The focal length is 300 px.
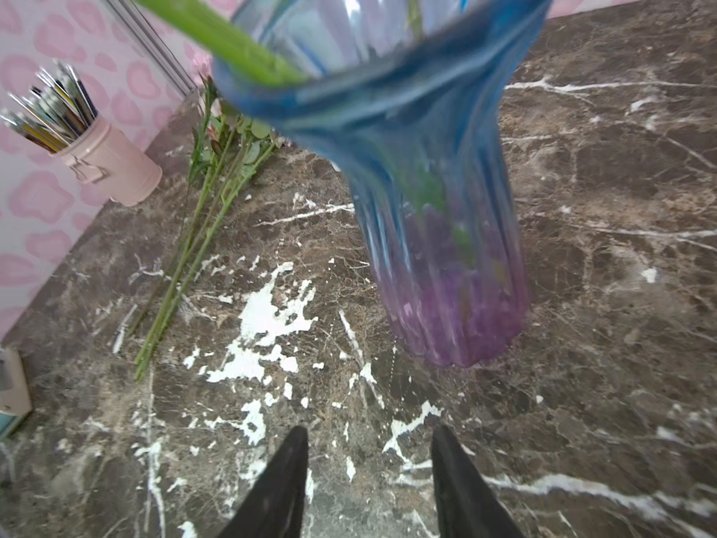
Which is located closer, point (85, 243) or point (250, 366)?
point (250, 366)

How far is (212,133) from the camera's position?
491mm

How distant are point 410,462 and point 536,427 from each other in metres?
0.089

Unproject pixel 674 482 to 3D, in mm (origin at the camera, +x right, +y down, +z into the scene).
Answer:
(179, 112, 164)

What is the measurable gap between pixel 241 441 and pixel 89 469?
0.185 metres

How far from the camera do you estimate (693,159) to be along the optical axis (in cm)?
24.0

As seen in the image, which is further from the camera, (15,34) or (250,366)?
(15,34)

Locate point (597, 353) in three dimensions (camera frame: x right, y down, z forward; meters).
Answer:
(0.167, 0.055, 0.204)

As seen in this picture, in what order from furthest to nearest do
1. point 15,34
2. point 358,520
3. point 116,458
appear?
point 15,34, point 116,458, point 358,520

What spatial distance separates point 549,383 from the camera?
20.6 centimetres

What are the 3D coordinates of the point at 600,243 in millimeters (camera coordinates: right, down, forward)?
(195, -19, 236)

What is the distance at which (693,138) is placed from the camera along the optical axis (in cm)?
24.7

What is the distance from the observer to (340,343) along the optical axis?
279mm

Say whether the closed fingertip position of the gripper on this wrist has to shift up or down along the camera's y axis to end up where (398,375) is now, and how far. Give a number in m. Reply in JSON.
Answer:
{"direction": "down", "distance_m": 0.031}

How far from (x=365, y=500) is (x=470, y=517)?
18.9cm

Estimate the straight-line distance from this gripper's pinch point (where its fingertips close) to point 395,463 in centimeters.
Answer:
15.0

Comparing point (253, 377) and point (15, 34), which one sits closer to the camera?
point (253, 377)

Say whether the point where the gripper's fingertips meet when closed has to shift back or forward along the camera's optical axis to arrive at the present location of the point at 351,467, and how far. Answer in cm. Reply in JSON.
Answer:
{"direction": "forward", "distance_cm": 13.3}

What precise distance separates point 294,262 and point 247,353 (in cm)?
10.3

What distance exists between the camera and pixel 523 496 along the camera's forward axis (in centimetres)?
18.5

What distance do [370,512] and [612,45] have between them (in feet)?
1.611

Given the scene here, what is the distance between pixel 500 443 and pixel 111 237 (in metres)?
0.630

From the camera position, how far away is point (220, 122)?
49.2 centimetres

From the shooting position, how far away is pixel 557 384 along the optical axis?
204mm

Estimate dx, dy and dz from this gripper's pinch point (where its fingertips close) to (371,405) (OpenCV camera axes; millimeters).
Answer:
(7, 52, 149)

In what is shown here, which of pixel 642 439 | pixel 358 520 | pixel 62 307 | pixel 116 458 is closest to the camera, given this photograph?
pixel 642 439

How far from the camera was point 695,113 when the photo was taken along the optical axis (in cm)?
25.7
